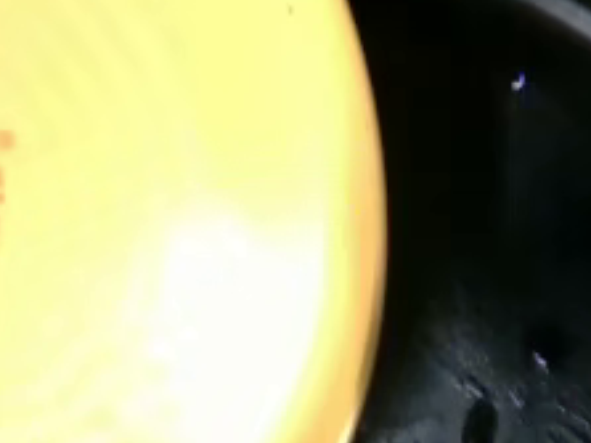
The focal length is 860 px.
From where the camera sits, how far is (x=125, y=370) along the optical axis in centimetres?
16.2

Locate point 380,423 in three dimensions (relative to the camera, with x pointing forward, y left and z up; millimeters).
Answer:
(154, -16, -37)

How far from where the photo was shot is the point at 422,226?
0.497 ft

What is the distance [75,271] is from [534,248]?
0.277 ft

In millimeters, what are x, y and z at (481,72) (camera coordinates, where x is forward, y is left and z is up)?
(147, -32, 25)

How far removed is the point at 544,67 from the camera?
0.469ft

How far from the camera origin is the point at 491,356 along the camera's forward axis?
0.484 feet

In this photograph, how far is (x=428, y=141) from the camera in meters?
0.151

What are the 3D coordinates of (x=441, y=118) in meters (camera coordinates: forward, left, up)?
(0.150, -0.026, 0.018)

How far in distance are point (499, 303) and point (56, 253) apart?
0.083 meters

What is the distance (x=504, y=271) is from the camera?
14.7 cm

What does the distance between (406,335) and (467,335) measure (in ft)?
0.036

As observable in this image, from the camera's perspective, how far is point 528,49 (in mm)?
143

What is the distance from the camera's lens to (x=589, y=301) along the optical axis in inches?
5.58

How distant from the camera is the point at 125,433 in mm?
162
